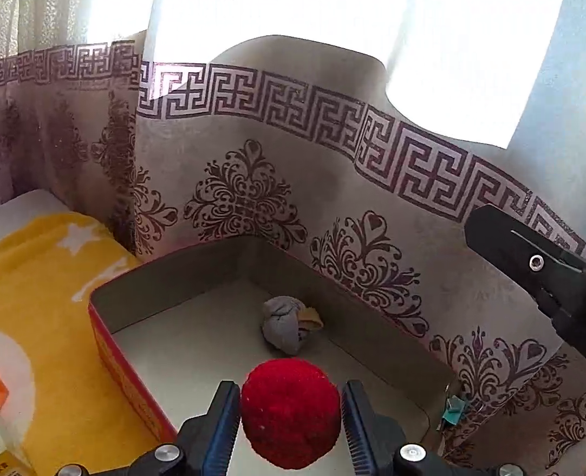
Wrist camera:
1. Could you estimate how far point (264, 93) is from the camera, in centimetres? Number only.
28.8
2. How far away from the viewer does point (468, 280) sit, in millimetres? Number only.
219
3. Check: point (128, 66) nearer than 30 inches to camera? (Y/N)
Y
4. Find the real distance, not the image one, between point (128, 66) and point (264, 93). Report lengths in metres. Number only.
0.197
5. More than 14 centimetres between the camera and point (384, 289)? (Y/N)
Y
